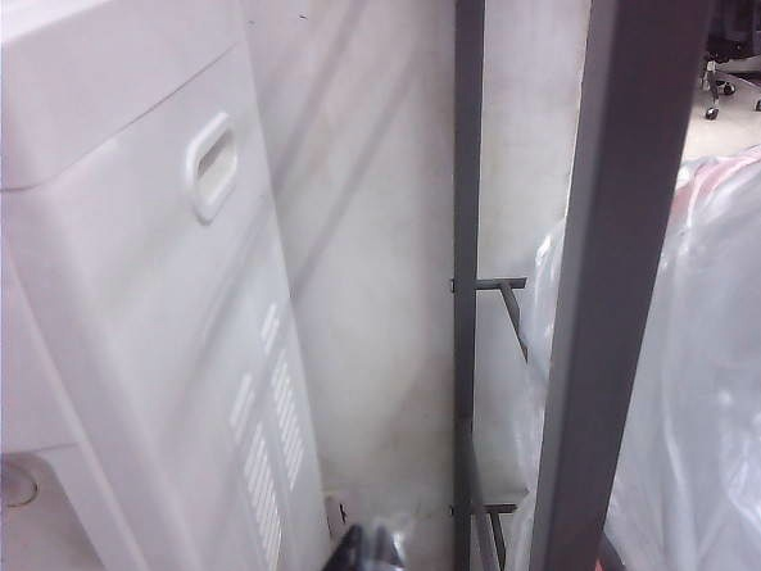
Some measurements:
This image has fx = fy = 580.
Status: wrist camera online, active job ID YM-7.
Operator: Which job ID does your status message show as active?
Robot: YM-7
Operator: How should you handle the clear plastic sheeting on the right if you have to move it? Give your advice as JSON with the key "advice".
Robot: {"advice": "Grip a loose fold gently and lift it slowly, so it doesn't tear or snag on the metal frame."}
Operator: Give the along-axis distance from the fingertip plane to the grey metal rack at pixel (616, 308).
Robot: about 0.06 m
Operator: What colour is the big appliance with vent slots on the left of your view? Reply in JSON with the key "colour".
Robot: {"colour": "white"}
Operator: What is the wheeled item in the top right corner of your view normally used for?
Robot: It is a chair, normally used for sitting on.
